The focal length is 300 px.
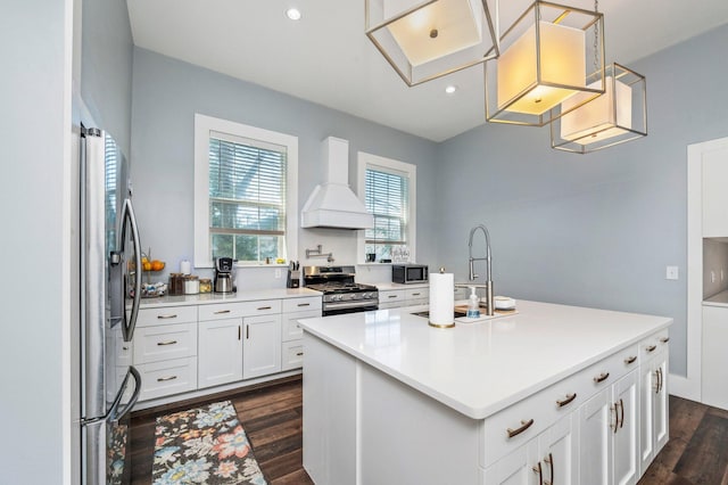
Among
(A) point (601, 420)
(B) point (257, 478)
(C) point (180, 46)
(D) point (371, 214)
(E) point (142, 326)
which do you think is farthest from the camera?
(D) point (371, 214)

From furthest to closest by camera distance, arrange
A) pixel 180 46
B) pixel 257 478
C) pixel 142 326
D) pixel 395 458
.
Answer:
pixel 180 46 → pixel 142 326 → pixel 257 478 → pixel 395 458

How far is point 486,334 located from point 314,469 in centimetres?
119

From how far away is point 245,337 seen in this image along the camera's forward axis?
9.27ft

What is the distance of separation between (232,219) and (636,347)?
3547 mm

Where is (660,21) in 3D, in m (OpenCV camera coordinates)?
(2.48, -1.85, 2.52)

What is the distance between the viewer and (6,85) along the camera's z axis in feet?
2.70

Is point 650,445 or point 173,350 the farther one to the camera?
point 173,350

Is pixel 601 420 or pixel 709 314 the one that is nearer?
pixel 601 420

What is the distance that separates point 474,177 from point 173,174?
404cm

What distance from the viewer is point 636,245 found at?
3.00 meters

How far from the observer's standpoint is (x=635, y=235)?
3.01 meters

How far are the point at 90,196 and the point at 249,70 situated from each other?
2.87 metres

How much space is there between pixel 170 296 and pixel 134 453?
50.6 inches

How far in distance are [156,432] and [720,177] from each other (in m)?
4.88

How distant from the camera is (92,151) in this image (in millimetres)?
1001

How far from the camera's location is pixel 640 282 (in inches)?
116

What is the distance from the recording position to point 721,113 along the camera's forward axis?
101 inches

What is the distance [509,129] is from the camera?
165 inches

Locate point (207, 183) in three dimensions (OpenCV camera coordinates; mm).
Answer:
(-1678, -629, 3232)

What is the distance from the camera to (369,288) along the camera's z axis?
3.71 meters

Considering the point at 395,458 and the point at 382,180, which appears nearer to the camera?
the point at 395,458

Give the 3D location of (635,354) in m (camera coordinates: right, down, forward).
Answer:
(1.42, 0.59, 1.58)
